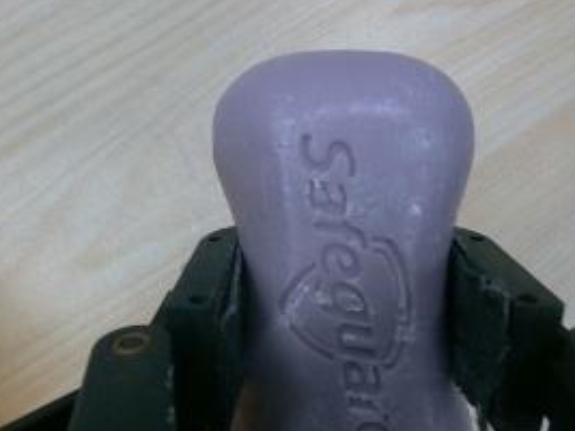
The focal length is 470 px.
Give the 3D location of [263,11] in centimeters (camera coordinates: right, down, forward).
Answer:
(-0.9, -8.2, 19.0)

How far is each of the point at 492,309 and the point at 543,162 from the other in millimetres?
145

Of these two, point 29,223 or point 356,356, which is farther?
point 29,223

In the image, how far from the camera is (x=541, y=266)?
0.608ft

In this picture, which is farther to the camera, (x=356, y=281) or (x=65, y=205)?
(x=65, y=205)

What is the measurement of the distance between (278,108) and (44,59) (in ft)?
0.467

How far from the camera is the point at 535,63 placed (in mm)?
198

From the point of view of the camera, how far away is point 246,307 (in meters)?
0.088

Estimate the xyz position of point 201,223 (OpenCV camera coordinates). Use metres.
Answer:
(-0.032, 0.003, 0.177)

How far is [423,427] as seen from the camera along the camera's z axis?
0.259ft

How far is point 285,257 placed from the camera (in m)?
0.082

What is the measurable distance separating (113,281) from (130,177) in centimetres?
3.9

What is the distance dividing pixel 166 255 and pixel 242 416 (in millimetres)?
97

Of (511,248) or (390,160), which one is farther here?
(511,248)

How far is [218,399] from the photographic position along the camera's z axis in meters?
0.071

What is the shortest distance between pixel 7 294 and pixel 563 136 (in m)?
0.226

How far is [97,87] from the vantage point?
18.1cm

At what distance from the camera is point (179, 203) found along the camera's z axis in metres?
0.177

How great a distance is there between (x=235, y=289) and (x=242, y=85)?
0.119 feet

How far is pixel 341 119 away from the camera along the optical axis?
0.255 ft

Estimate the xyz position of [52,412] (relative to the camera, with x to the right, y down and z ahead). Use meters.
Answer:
(-0.032, 0.027, 0.064)
